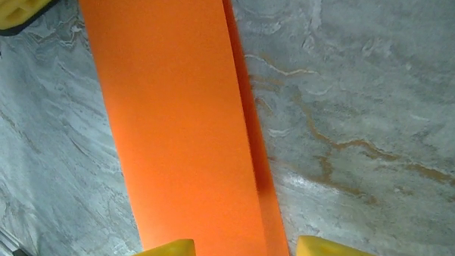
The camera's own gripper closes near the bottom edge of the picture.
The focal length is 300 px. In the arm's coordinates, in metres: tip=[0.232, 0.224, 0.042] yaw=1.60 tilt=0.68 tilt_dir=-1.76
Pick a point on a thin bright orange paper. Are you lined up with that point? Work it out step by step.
Thin bright orange paper: pixel (154, 12)
Going straight down, the gripper lands at: (291, 212)
Offset right in the picture ≈ -0.067 m
Offset up in the picture ≈ 0.077 m
Picture right, in the arm's axes = (cos(yaw), sin(yaw)) = (cos(1.60), sin(1.60)) = (-0.029, 1.000)
Picture up, in the arm's axes = (-sin(yaw), cos(yaw)) = (-1.000, -0.029)
Move = offset right × picture right + offset up × picture up = -0.067 × (-0.029, 1.000) + 0.077 × (-1.000, -0.029) = (-0.075, -0.069) m
Goal = tip + move = (0.232, 0.224) + (-0.075, -0.069) = (0.157, 0.155) m
Distance to move = √((-0.075)² + (-0.069)²) = 0.102 m
Lined up (within 0.02 m)? 0.102 ≥ 0.02, so no
